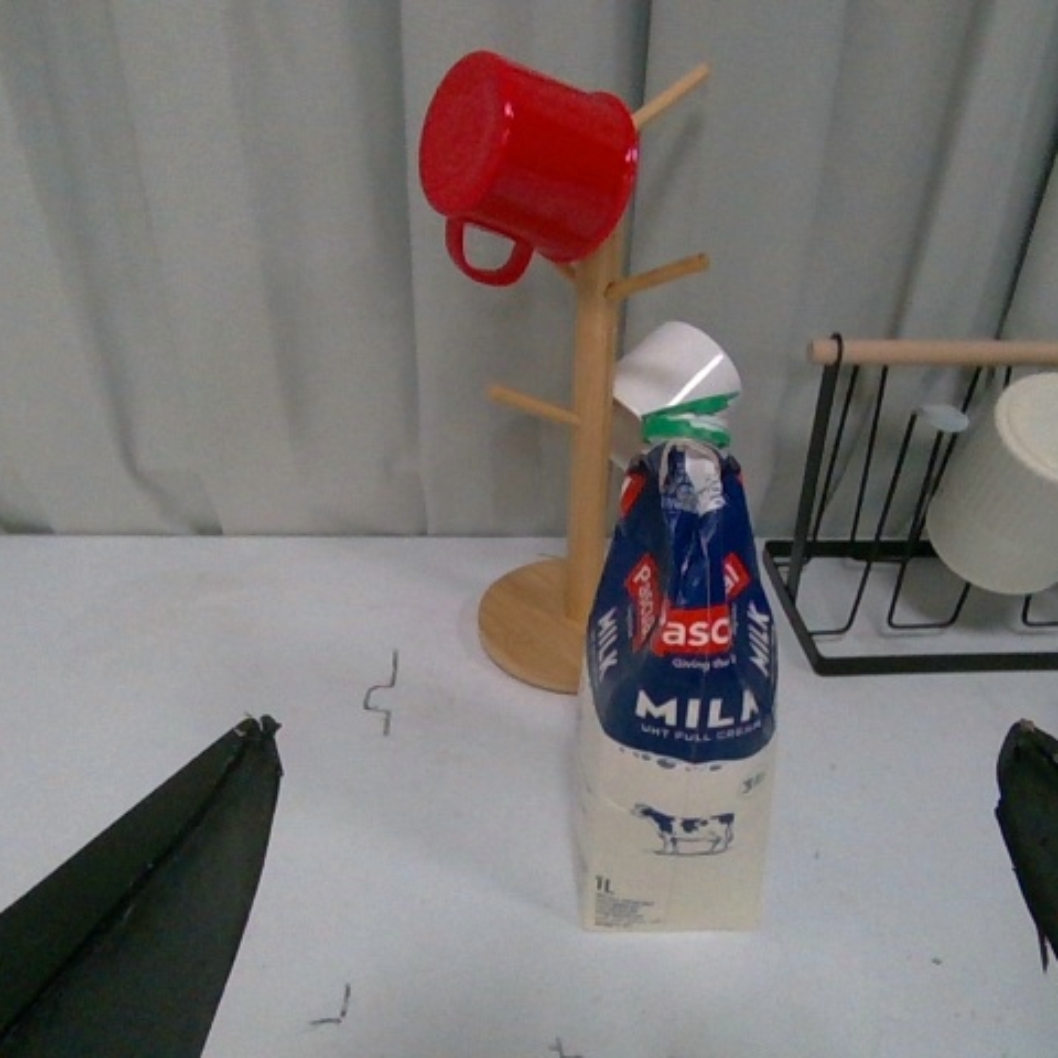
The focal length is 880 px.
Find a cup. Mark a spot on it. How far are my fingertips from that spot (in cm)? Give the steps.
Where the fingertips would meet: pixel (619, 728), depth ≈ 10.2 cm
Cup: pixel (530, 155), depth ≈ 34.5 cm
Ahead = object depth − fingertip depth = 34.5 − 10.2 = 24.3 cm
Right of the fingertips ≈ -1.4 cm
Down from the fingertips ≈ -17.4 cm
Straight-line distance = √(ahead² + right² + down²) = √(24.3² + (-1.4)² + (-17.4)²) = 29.9 cm
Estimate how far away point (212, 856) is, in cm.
8.3
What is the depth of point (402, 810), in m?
0.422
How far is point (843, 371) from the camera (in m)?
0.495
